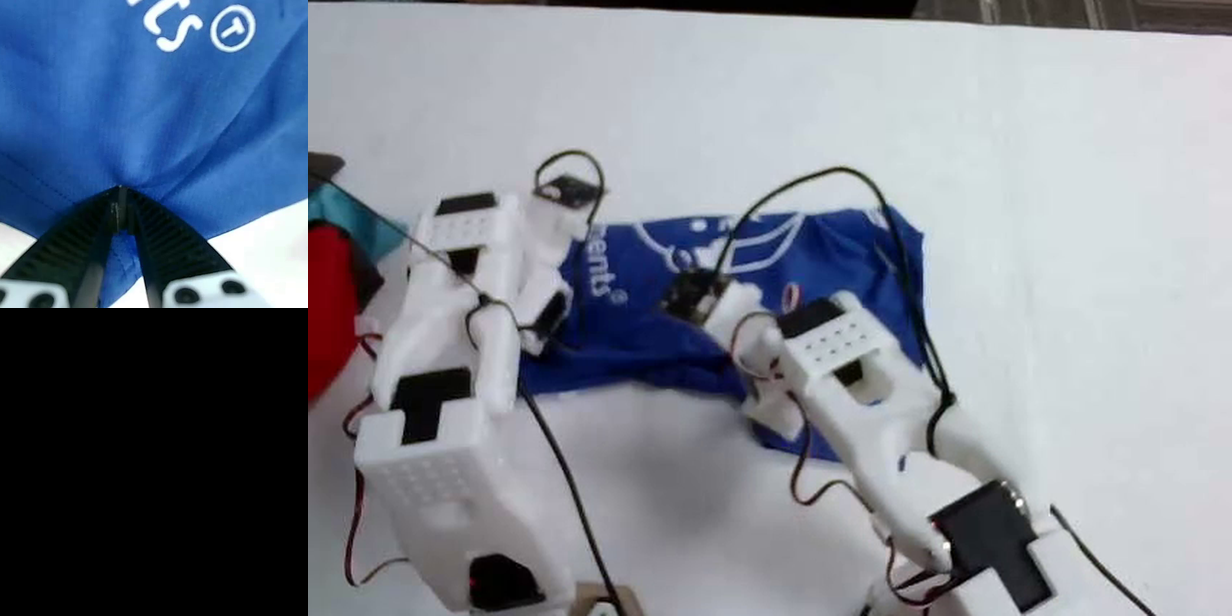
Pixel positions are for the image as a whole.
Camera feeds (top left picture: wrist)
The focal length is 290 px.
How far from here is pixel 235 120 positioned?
11.9 cm

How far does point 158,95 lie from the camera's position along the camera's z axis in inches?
4.26

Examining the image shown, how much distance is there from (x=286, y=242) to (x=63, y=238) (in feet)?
0.37

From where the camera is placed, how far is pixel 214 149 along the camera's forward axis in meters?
0.12

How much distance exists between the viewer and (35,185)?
0.380 ft

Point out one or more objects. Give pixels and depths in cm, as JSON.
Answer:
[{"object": "blue shirt", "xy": [128, 95], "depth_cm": 10.6}]

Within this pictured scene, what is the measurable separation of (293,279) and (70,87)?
153 millimetres

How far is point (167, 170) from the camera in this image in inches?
4.83

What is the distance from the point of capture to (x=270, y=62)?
0.11 m

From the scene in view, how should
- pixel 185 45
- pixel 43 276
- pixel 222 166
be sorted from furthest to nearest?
pixel 222 166 > pixel 185 45 > pixel 43 276

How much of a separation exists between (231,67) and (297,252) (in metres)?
0.10

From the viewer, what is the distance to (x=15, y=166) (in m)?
0.11

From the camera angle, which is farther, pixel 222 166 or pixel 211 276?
pixel 222 166

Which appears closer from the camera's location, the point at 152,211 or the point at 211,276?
the point at 211,276

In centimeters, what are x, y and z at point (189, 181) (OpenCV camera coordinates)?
(1.5, 1.2, 12.6)

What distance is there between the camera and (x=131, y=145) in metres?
0.12

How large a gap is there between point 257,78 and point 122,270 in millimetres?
104

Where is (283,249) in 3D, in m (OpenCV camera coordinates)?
(0.064, 0.047, 0.149)
